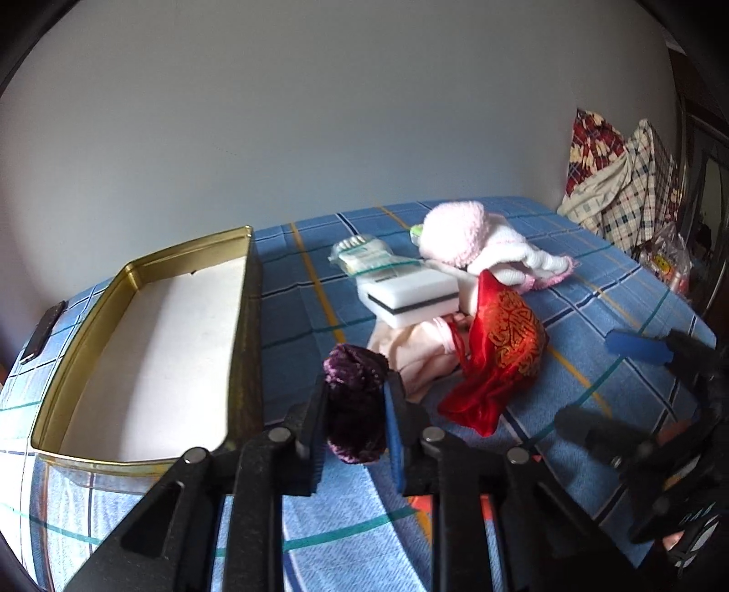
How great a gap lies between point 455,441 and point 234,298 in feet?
0.855

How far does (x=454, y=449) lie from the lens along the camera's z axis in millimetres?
72

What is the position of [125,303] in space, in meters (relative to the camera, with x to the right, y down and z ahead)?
(-0.303, -0.012, 0.275)

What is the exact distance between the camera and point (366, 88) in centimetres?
35.1

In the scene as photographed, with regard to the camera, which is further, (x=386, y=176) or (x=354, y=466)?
(x=386, y=176)

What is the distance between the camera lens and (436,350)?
190 mm

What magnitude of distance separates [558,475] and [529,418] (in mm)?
48

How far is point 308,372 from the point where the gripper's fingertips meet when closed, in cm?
8.1

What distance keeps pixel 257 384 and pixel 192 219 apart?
0.355 m

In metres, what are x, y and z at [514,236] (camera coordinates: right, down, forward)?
(0.154, -0.074, 0.235)

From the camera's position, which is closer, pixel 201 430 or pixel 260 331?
pixel 201 430

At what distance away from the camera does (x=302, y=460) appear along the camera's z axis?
0.073 m

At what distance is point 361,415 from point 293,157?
1.364 feet

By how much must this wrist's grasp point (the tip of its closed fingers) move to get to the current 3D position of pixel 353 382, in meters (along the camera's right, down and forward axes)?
(-0.001, -0.006, -0.018)

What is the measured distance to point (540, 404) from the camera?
0.162m

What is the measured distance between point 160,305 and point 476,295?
1.106 feet

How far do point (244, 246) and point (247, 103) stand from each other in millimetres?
233

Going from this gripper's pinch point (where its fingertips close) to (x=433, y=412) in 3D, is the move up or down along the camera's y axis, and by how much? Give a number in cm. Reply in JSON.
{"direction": "down", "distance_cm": 3.1}

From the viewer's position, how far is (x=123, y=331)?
0.240 m

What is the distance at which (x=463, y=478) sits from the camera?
0.197 ft

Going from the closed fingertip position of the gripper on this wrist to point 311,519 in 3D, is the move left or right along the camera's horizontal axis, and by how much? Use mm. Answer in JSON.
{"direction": "left", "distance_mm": 24}

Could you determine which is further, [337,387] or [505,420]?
[505,420]

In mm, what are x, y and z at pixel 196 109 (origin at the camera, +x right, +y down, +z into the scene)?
(-241, -306, 286)

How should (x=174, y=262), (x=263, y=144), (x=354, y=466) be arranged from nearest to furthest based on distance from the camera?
(x=354, y=466)
(x=174, y=262)
(x=263, y=144)

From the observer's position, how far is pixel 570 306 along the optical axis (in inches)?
9.56

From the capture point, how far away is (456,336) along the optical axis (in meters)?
0.185

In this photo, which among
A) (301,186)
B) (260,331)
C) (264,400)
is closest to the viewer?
(264,400)
